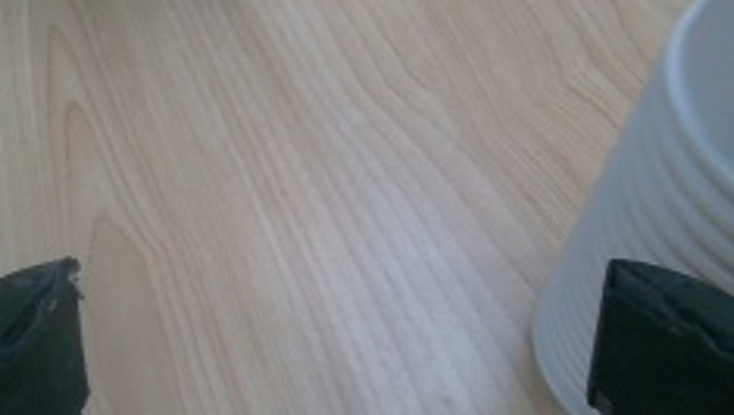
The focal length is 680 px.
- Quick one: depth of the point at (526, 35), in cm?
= 28.2
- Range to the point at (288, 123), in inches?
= 9.9
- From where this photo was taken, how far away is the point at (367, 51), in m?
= 0.276
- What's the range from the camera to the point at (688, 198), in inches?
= 4.8
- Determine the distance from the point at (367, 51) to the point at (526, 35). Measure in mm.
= 63
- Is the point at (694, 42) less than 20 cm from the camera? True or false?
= True.
